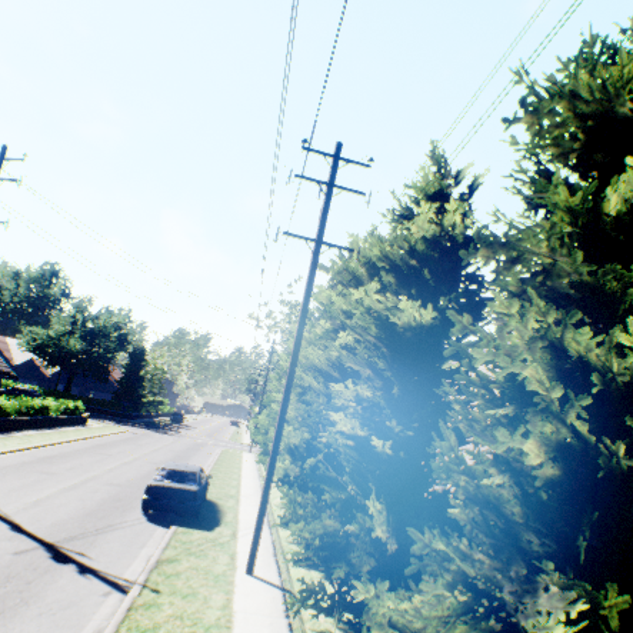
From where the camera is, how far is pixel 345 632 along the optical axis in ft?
29.2

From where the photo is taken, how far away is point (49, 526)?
1181cm

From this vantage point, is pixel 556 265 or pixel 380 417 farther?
pixel 380 417

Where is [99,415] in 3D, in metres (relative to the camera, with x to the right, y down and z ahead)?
(-25.93, 11.99, 53.64)

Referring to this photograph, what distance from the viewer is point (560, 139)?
536 cm

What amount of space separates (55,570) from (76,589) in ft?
3.32

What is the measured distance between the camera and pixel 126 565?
33.6 ft

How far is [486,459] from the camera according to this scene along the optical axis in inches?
173

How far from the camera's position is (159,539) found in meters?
12.6

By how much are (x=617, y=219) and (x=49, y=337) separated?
62.5m

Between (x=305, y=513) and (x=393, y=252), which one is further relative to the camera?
(x=393, y=252)

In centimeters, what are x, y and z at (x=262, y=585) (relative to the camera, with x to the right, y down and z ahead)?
(-130, 648, 1035)

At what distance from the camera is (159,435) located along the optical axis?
44.4 m

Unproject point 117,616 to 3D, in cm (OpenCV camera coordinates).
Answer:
(-351, 533, 756)

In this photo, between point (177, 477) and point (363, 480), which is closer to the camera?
point (363, 480)

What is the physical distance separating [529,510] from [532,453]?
71 centimetres

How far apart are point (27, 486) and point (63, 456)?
25.4 ft

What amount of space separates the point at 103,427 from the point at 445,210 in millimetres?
38280

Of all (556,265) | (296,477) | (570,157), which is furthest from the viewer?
(296,477)

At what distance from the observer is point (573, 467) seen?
3.74 metres

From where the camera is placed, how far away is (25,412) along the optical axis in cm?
3033

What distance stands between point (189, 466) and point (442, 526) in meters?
10.6

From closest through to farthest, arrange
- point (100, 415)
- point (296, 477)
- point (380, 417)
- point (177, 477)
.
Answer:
point (380, 417), point (296, 477), point (177, 477), point (100, 415)
